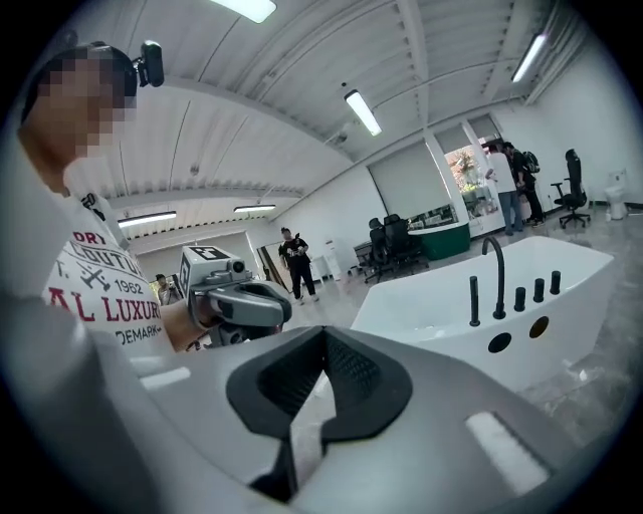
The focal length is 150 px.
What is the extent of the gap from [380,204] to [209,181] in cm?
365.0

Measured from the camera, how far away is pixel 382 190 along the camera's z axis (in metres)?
3.406

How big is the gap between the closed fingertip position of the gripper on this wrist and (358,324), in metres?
0.870

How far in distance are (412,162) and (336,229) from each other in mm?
2564

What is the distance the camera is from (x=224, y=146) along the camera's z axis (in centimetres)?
162.5

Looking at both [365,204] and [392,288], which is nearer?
[392,288]

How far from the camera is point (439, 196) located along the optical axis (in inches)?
111.41

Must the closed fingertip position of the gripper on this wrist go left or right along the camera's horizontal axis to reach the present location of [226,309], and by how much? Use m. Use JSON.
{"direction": "left", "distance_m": 0.102}

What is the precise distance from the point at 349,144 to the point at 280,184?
74.51 inches

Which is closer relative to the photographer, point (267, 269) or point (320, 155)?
point (320, 155)

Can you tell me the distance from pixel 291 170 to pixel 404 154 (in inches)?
102.87

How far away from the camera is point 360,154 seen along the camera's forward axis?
315.0 centimetres

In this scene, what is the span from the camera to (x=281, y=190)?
387.8 cm

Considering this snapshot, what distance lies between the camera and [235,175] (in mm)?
2409

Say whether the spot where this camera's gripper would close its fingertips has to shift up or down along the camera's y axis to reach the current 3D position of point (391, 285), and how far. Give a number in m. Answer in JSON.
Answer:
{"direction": "down", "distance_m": 0.214}

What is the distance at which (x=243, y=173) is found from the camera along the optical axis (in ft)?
8.083

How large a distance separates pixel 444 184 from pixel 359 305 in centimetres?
319.6

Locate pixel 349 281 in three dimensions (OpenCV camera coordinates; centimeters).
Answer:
(54.8, 68.6, 355.1)

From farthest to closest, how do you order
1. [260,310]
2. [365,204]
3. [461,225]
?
[365,204] → [461,225] → [260,310]

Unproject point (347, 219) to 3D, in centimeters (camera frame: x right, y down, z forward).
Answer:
(55.8, -89.7, 395.7)

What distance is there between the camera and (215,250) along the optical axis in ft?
0.724

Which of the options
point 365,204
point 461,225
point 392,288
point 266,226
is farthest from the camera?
point 266,226

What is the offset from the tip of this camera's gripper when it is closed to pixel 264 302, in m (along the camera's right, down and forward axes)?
(-0.055, -0.003, 0.036)

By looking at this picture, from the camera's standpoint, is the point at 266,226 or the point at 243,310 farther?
the point at 266,226

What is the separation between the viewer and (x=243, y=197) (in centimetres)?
300.9

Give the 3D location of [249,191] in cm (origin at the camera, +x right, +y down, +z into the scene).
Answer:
(-176.6, -142.6, 313.5)

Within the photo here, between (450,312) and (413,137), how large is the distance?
3.612 m
